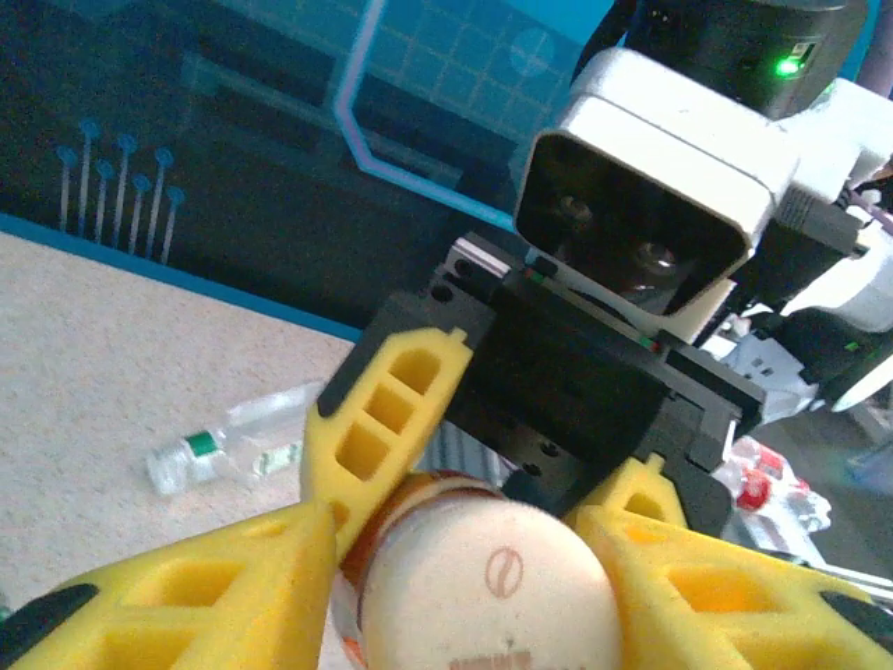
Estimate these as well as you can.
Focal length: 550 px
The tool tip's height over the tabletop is 35 centimetres.
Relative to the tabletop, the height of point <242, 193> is 12 centimetres.
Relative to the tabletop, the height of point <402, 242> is 14 centimetres.
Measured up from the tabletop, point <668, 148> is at 42 centimetres.
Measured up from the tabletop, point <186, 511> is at 0 centimetres.
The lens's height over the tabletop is 43 centimetres.
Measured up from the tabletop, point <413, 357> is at 35 centimetres.
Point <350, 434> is 33 centimetres above the tabletop.
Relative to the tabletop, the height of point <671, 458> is 36 centimetres.
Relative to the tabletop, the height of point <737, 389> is 37 centimetres.
